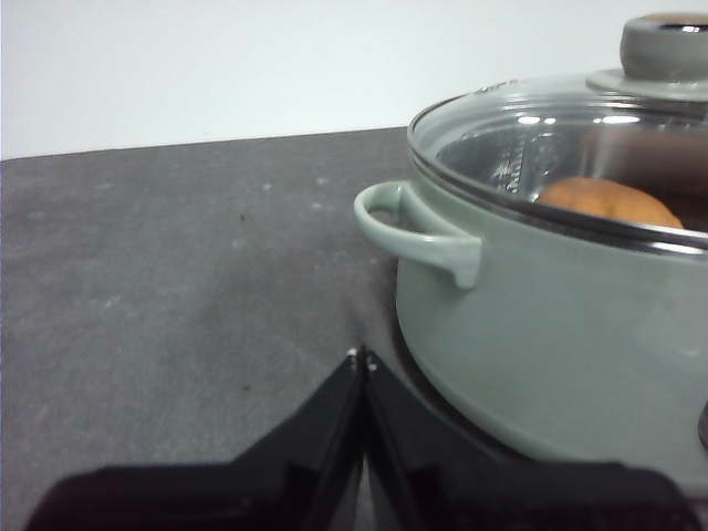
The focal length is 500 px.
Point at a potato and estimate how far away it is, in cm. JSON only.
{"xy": [611, 205], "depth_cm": 28.0}
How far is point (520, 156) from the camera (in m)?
0.342
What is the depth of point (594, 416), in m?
0.205
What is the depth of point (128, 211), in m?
0.539
